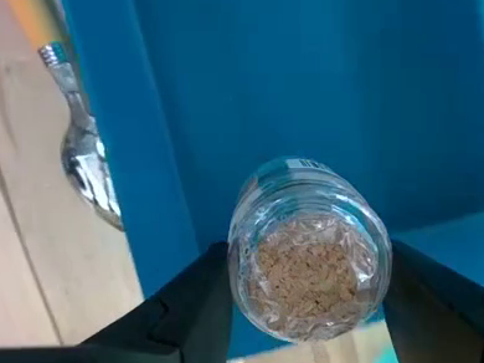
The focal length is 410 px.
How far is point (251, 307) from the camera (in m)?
0.088
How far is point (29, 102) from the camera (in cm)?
19.2
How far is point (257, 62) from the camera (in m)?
0.195
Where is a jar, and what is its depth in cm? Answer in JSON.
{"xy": [309, 245], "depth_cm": 8.6}
